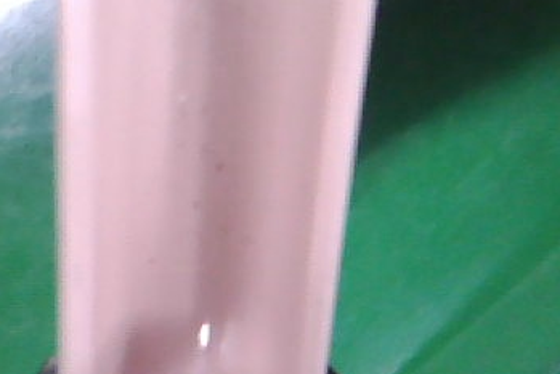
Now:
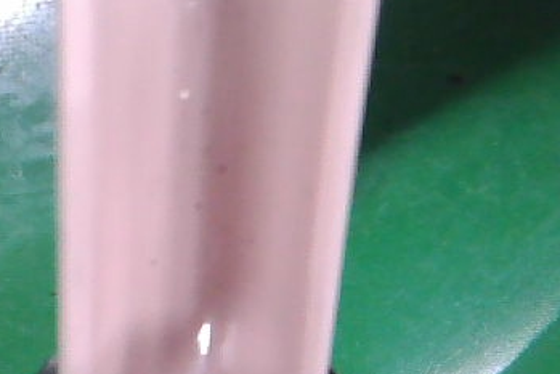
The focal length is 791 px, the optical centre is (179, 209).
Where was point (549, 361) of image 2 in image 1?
[488, 321]
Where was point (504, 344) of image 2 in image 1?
[442, 303]
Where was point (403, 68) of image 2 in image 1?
hidden
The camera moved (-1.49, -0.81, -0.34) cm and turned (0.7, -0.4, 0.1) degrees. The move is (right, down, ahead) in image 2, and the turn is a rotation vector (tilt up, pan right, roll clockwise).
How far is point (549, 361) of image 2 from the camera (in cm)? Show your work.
In image 1: (488, 321)
Lens distortion: small
Without the rotation = (488, 321) rotated by (-0.7, 0.4, -0.1) degrees = (495, 331)
Parallax in x = 495 - 549 = -54 px
Pixels from centre = 495 - 179 = 316 px
Depth = (focal length * move right - pixels from centre * move ahead) / parallax = (791 * (-1.49) - 316 * (-0.34)) / (-54) = (-1178.59 - (-107.44)) / (-54) = -1071.15 / (-54) = 19.8 cm
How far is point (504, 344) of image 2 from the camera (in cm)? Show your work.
In image 1: (442, 303)
Lens distortion: small
Without the rotation = (442, 303) rotated by (-0.7, 0.4, -0.1) degrees = (449, 313)
Parallax in x = 449 - 504 = -55 px
Pixels from centre = 449 - 179 = 270 px
Depth = (focal length * move right - pixels from centre * move ahead) / parallax = (791 * (-1.49) - 270 * (-0.34)) / (-55) = (-1178.59 - (-91.8)) / (-55) = -1086.79 / (-55) = 19.8 cm
